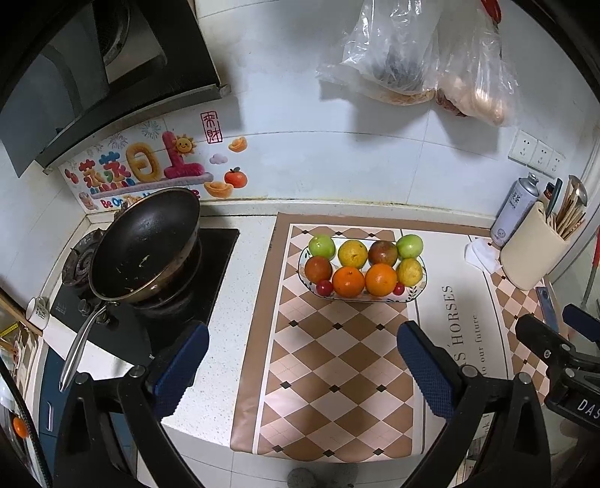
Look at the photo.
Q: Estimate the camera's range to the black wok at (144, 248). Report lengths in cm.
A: 48.9 centimeters.
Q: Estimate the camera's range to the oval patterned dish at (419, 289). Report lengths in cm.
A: 43.1 centimeters.
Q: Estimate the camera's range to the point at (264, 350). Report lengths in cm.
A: 40.0 centimeters.
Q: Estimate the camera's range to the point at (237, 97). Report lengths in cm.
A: 38.5 centimeters.
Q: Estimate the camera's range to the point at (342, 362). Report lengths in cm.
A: 37.8 centimeters.
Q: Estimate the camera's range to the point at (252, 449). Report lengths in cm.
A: 28.0 centimeters.
